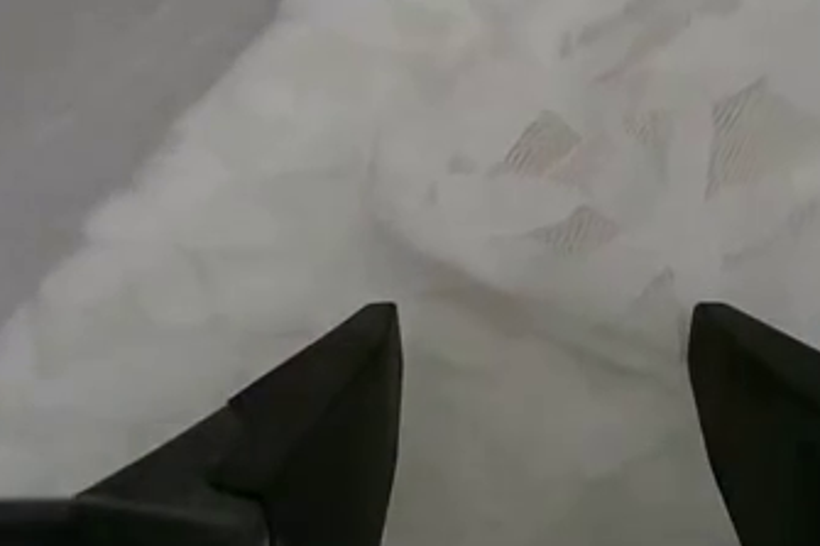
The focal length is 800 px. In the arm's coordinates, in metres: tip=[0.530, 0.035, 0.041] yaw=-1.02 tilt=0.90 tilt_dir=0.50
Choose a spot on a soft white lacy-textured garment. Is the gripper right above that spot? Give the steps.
Soft white lacy-textured garment: at (745, 42)
Spot straight below the gripper: (527, 393)
Gap right in the image ≈ 0.043 m
Gap up in the image ≈ 0.065 m
Image right, in the arm's axes = (cos(yaw), sin(yaw)) = (cos(-1.02), sin(-1.02)) = (0.523, -0.852)
Image up, in the arm's axes = (-sin(yaw), cos(yaw)) = (0.852, 0.523)
Move = gap right × image right + gap up × image up = 0.043 × (0.523, -0.852) + 0.065 × (0.852, 0.523) = (0.078, -0.003) m
New position = tip + move = (0.530, 0.035) + (0.078, -0.003) = (0.608, 0.032) m
Distance to move = √(0.078² + (-0.003)²) = 0.078 m
Lined up (within 0.02 m)? 0.078 ≥ 0.02, so no
